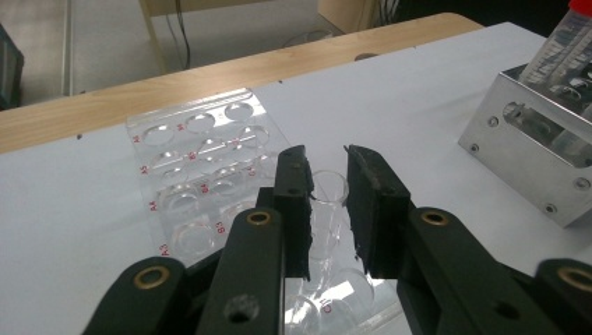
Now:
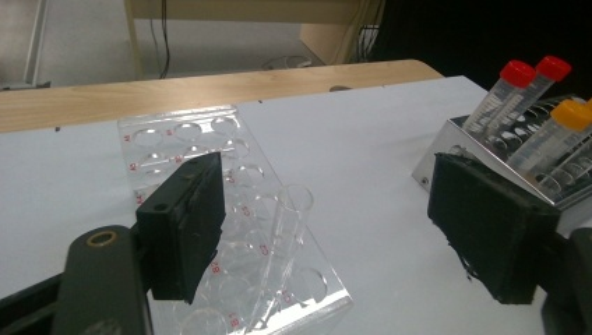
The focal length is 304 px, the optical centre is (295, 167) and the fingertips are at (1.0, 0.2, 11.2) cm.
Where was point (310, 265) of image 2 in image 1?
[351, 265]
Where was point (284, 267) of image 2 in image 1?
[322, 265]
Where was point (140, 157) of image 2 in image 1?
[151, 157]
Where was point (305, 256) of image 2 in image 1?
[343, 254]
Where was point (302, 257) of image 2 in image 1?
[340, 256]
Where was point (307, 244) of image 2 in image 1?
[345, 240]
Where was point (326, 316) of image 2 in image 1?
[377, 327]
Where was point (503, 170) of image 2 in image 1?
[577, 124]
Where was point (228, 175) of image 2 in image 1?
[250, 166]
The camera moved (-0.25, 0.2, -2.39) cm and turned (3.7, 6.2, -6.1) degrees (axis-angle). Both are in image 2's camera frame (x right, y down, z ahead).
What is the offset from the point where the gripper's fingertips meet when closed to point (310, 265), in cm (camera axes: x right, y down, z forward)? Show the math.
Match in image 1: (351, 265)
Lens distortion: small
Without the rotation = (351, 265) rotated by (-3.7, -6.2, 6.1) degrees = (307, 290)
Parallax in y = 290 - 265 = 25 px
Pixels from centre = 290 - 167 = 123 px
Depth = (focal length × move down - pixels from centre × move ahead) / parallax = (304 × 0.2 - 123 × (-2.39)) / 25 = (60.8 - (-293.97)) / 25 = 354.77 / 25 = 14.2 cm
Right of the camera = (x - centre x) × depth / focal length = (310 - 295) × 14.2 / 304 = 0.7 cm
Down from the camera = (y - centre y) × depth / focal length = (265 - 167) × 14.2 / 304 = 4.6 cm
From the fingertips = (right, down, depth) - fingertips = (0.7, 4.6, 14.2) - (1.0, 0.2, 11.2) = (-0.3, 4.4, 3.0) cm
Between the fingers? no
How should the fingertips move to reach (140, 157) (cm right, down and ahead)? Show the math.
Match in image 1: (151, 157)
Lens distortion: small
Without the rotation = (151, 157) rotated by (-3.7, -6.2, 6.1) degrees = (110, 159)
Parallax in x = 110 - 140 = -30 px
Pixels from centre = 110 - 295 = -185 px
Depth = (focal length × move right - pixels from centre × move ahead) / parallax = (304 × (-0.25) - (-185) × (-2.39)) / (-30) = (-76 - 442.15) / (-30) = -518.15 / (-30) = 17.3 cm
Right of the camera = (x - centre x) × depth / focal length = (140 - 295) × 17.3 / 304 = -8.8 cm
Down from the camera = (y - centre y) × depth / focal length = (157 - 167) × 17.3 / 304 = -0.6 cm
From the fingertips = (right, down, depth) - fingertips = (-8.8, -0.6, 17.3) - (1.0, 0.2, 11.2) = (-9.8, -0.8, 6.1) cm
Between the fingers? no
